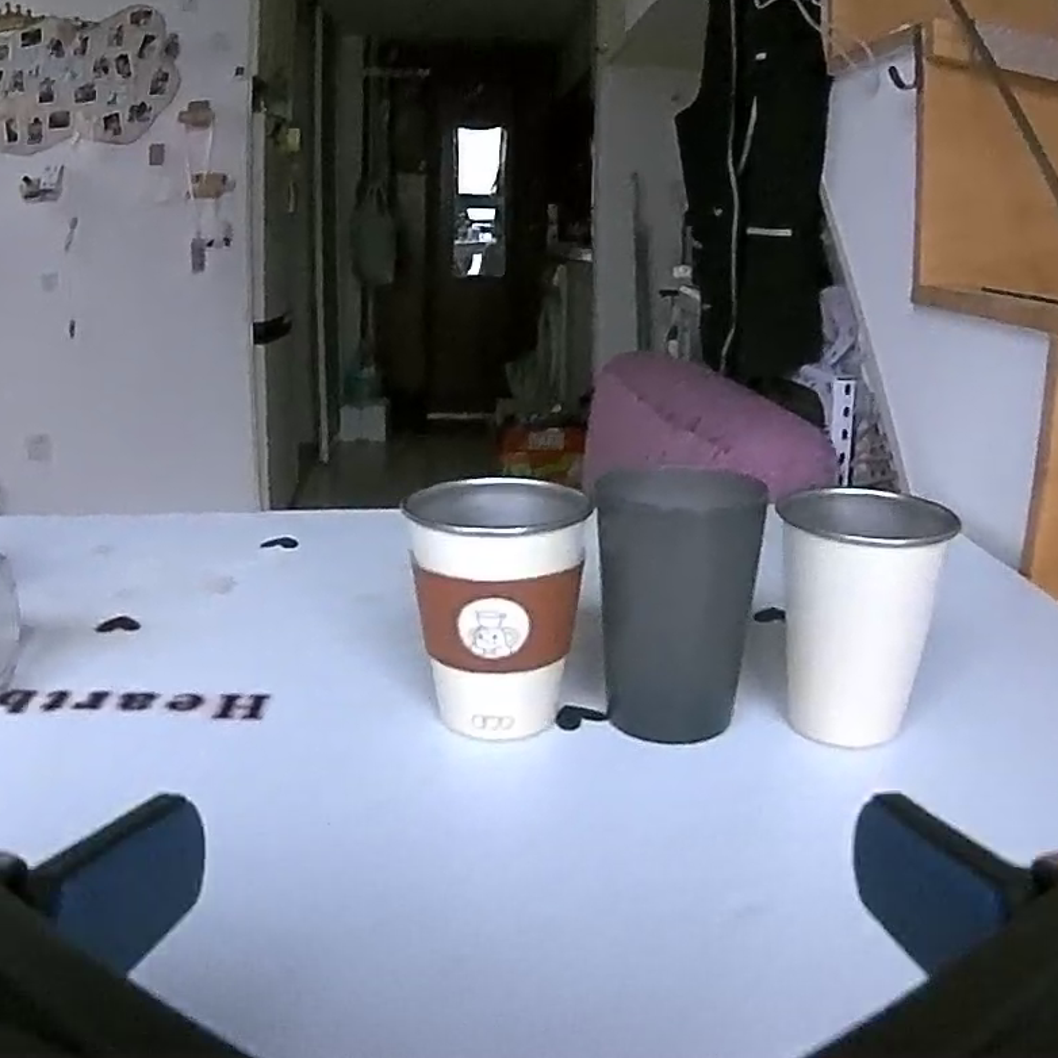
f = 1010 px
To widen the gap between the grey tumbler and the white cup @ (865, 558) by moving only the white cup, should it be shoved left or right in the image?
Answer: right
Which way, left or right in the camera view, would the grey tumbler need to slide to close the horizontal gap with the white cup?
Answer: right
